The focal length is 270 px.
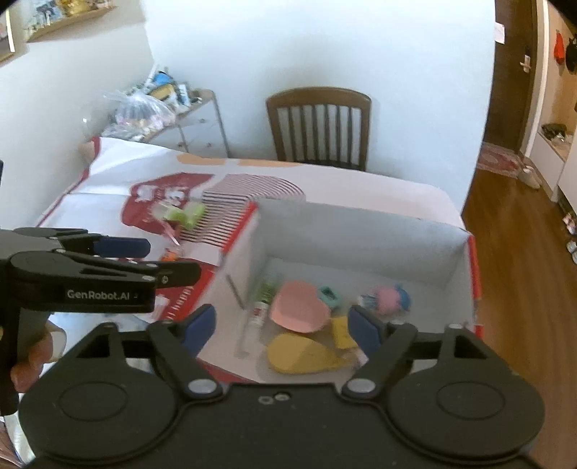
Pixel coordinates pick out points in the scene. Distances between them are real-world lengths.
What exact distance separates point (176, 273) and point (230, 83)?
125.0 cm

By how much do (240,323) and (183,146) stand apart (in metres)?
0.99

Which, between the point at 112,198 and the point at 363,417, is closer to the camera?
the point at 363,417

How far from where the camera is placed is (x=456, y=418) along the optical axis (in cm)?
3.9

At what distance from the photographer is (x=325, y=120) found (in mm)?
1099

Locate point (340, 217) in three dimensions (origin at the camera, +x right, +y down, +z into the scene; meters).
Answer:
(0.070, -0.036, 0.319)

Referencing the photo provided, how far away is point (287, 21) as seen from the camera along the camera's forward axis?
81.3 cm

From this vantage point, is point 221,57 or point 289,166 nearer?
point 289,166

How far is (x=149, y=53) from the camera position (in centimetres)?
103.0

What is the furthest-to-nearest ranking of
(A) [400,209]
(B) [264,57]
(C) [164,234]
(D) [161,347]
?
(B) [264,57]
(C) [164,234]
(A) [400,209]
(D) [161,347]

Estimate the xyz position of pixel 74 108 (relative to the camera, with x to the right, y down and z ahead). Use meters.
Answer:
(-0.889, -0.589, 0.763)

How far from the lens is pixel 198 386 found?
0.181 ft

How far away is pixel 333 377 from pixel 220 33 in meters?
1.34

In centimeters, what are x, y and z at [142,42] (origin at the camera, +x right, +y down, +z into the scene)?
(-73.9, -107.5, 95.9)

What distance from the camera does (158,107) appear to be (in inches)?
34.56

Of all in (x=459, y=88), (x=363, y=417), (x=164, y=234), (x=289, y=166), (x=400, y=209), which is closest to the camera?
(x=363, y=417)

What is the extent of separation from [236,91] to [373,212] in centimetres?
115.0

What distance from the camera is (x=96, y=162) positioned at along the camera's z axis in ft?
2.64

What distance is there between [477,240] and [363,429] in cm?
170.1

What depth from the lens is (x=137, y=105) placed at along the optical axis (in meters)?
0.84

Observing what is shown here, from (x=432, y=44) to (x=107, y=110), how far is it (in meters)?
1.35

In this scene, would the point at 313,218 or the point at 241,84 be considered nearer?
the point at 313,218

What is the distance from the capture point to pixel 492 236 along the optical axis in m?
1.30
